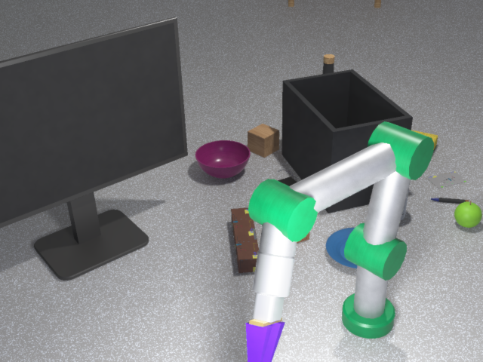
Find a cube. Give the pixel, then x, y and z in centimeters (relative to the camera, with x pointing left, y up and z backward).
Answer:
(263, 140), at (-6.0, 10.9, -173.5)

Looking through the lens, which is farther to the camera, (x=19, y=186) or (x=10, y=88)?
(x=19, y=186)

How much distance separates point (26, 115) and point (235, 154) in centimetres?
64.7

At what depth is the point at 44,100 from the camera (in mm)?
1234

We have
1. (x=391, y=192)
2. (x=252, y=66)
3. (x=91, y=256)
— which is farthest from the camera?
(x=252, y=66)

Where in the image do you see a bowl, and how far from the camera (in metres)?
(223, 157), 1.741 metres

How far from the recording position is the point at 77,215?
140.6 centimetres

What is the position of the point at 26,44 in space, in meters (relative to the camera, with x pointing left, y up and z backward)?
(0.852, 0.543, -2.557)

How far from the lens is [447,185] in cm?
162.4

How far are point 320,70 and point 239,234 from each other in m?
1.028

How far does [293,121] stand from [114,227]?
0.521 m

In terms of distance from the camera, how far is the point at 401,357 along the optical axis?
1.157 meters

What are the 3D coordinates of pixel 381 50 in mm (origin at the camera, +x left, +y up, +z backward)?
(-524, 490, -2414)

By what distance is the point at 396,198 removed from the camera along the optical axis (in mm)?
1072

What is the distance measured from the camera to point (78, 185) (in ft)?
4.472

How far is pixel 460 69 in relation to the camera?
2.247 metres

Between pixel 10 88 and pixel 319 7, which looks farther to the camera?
pixel 319 7

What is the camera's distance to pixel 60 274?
135.8 cm

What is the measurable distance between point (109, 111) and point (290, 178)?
49.6cm
